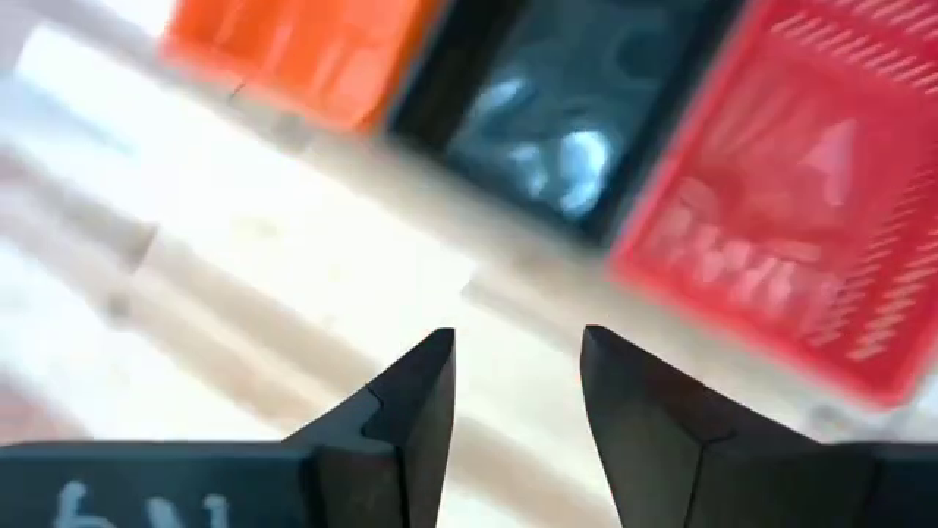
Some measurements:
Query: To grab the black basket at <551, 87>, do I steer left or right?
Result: Right.
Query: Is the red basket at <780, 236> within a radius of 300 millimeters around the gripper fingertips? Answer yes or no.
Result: Yes.
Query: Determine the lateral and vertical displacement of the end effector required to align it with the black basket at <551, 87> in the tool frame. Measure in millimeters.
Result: Right by 35 millimeters / up by 56 millimeters.
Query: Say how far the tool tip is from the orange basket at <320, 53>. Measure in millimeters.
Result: 198 millimeters.
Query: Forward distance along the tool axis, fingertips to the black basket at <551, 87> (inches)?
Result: 7.2 inches.
